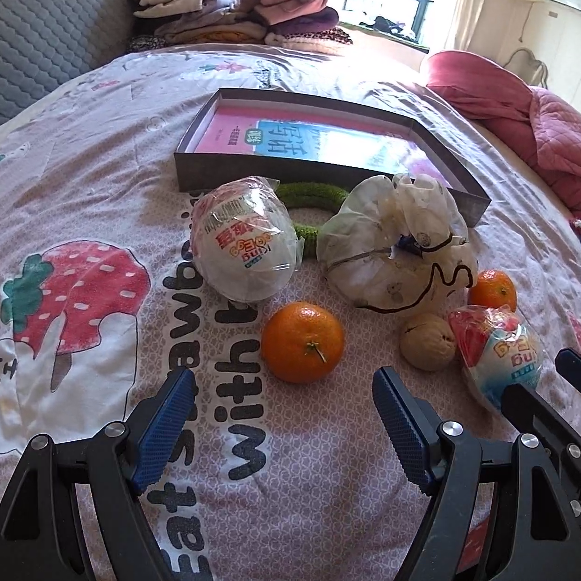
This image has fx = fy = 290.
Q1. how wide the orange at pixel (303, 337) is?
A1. 4cm

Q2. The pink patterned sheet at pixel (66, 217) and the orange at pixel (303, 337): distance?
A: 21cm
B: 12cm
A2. A

